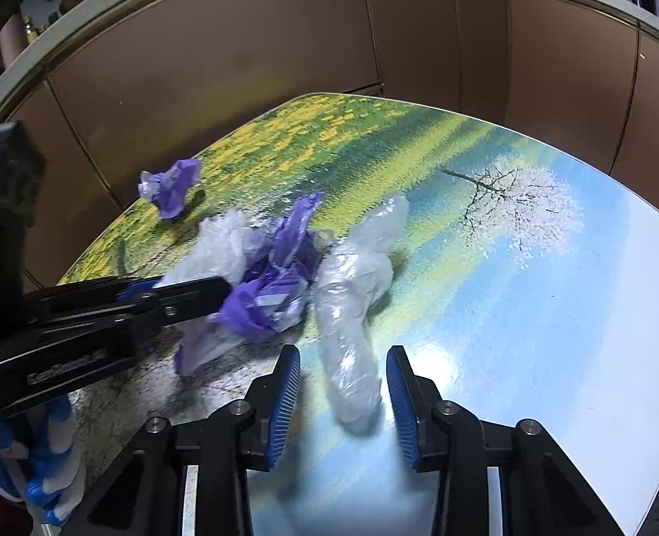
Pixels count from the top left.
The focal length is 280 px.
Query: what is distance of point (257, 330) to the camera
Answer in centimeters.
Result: 13.3
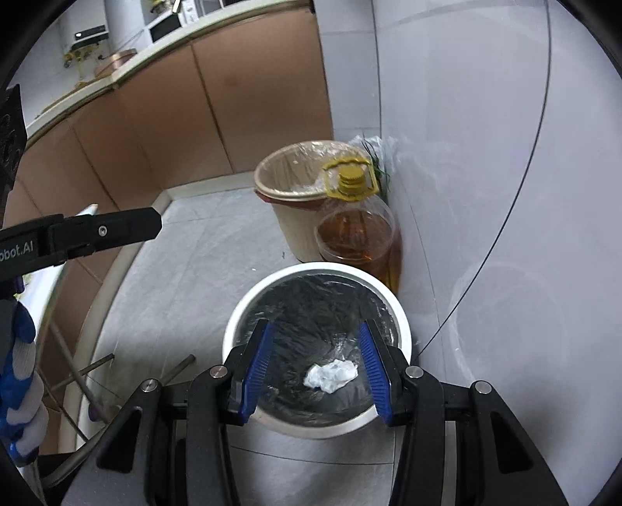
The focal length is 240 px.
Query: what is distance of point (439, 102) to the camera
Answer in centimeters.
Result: 17.8
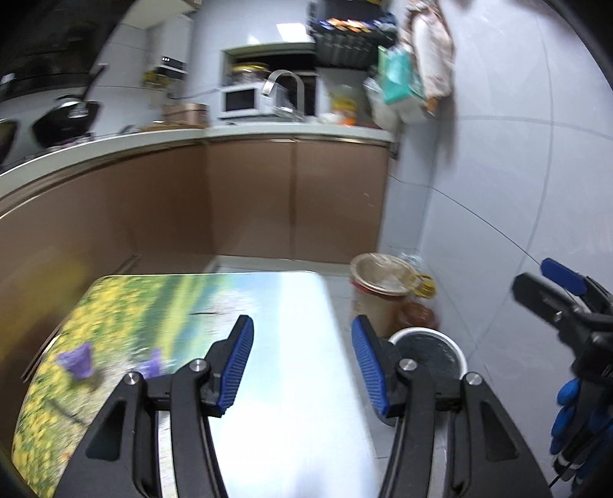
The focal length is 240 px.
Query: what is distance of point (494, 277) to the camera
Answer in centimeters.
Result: 45.7
